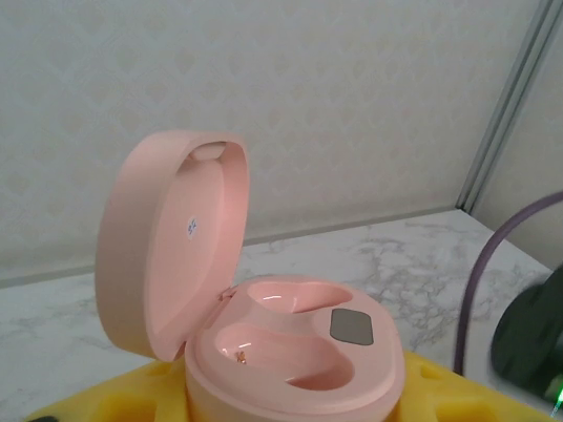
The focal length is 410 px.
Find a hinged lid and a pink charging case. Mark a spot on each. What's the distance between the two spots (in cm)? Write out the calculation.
Hinged lid: at (170, 238), depth ~ 8.3 cm
Pink charging case: at (294, 357), depth ~ 7.8 cm
Difference across the image ~ 3.4 cm
Depth difference = 8.3 - 7.8 = 0.5 cm
Straight-line distance = sqrt(difference across the image**2 + depth difference**2) = sqrt(3.4**2 + 0.5**2) = 3.4 cm
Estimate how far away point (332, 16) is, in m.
0.531
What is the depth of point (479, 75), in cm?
73.1
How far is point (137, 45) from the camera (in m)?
0.447
